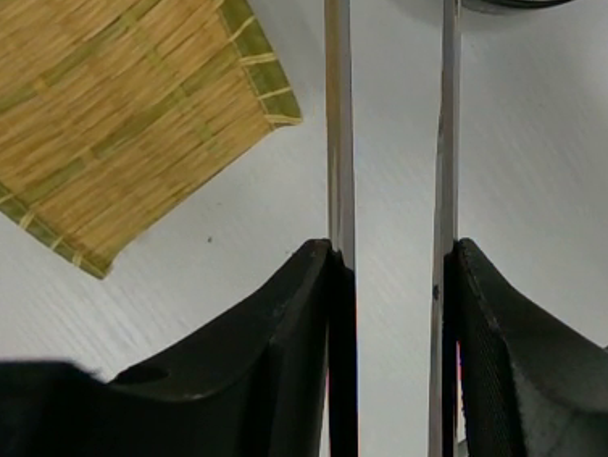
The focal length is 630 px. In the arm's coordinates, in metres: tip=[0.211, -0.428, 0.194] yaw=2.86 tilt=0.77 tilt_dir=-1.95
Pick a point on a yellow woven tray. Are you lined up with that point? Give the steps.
Yellow woven tray: pixel (84, 75)
Where the gripper would land if lowered vertically: (363, 176)
Gap right in the image: about -0.134 m
Gap up in the image: about 0.052 m
Image right, in the arm's axes = (cos(yaw), sin(yaw)) = (cos(2.86), sin(2.86)) = (-0.961, 0.278)
Image up, in the arm's axes = (-sin(yaw), cos(yaw)) = (-0.278, -0.961)
Move = gap right * image right + gap up * image up = -0.134 * (-0.961, 0.278) + 0.052 * (-0.278, -0.961) = (0.114, -0.087) m
Target = tip + move = (0.211, -0.428) + (0.114, -0.087) = (0.325, -0.515) m
Length of the move = sqrt(0.114^2 + (-0.087)^2) = 0.143 m
Lined up (within 0.02 m)? 0.143 >= 0.02, so no
